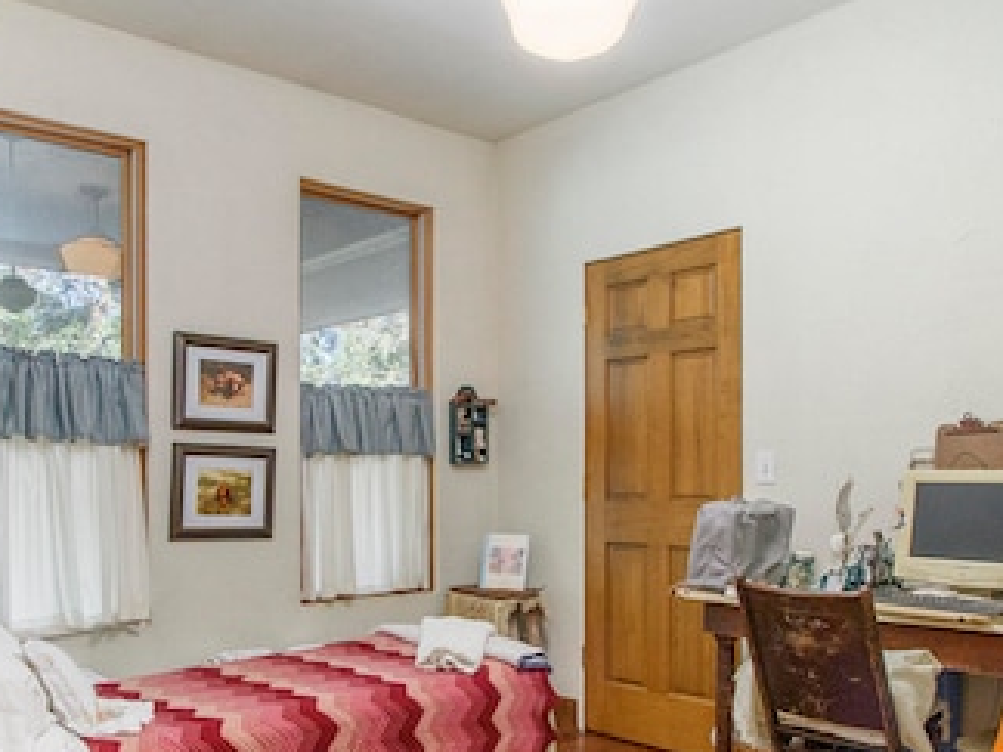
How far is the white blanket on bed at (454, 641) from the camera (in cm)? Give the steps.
Endpoints: (418, 633), (494, 633)
Real span ~ 26.0 cm
Span in the image = 494 - 418 = 76 px
Focal length ~ 900 px
Depth = focal length * real span / span in the image = 900 * 26.0 / 76 = 307.9 cm
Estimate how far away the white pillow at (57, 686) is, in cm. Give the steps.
Endpoints: (36, 639), (89, 736)
Real span ~ 28.5 cm
Span in the image = sqrt((89 - 36)**2 + (736 - 639)**2) = 111 px
Depth = focal length * real span / span in the image = 900 * 28.5 / 111 = 231.1 cm
